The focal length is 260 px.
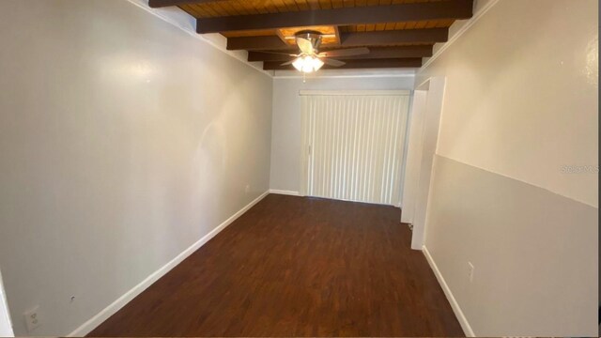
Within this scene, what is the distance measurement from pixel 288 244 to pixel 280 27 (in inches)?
91.2

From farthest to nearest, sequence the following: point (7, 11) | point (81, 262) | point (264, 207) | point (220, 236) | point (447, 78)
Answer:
1. point (264, 207)
2. point (220, 236)
3. point (447, 78)
4. point (81, 262)
5. point (7, 11)

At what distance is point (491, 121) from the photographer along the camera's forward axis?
1631 millimetres

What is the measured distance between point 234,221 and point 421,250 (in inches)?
97.9

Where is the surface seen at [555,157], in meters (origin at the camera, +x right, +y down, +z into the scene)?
(1.09, -0.05, 1.10)

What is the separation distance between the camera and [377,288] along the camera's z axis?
231 cm

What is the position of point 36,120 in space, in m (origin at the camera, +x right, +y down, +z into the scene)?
(-1.38, -0.25, 1.35)

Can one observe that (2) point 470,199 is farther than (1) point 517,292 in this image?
Yes

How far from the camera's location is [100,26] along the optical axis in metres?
1.63

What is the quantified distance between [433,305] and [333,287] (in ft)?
2.68

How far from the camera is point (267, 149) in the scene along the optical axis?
15.9 feet

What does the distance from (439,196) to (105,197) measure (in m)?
2.85

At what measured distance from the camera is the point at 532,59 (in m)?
1.27

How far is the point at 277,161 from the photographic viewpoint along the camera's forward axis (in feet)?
16.7

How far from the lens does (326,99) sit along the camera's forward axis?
15.2 feet

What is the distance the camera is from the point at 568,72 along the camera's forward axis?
1054 millimetres

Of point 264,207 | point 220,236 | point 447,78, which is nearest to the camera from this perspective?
point 447,78

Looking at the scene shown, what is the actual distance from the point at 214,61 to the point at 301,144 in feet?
7.69

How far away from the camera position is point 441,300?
7.11 feet

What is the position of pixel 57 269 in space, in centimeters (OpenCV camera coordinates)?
(-145, 60, 154)

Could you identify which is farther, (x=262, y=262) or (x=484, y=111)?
(x=262, y=262)

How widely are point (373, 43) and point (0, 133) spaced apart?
2.93m

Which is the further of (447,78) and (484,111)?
(447,78)
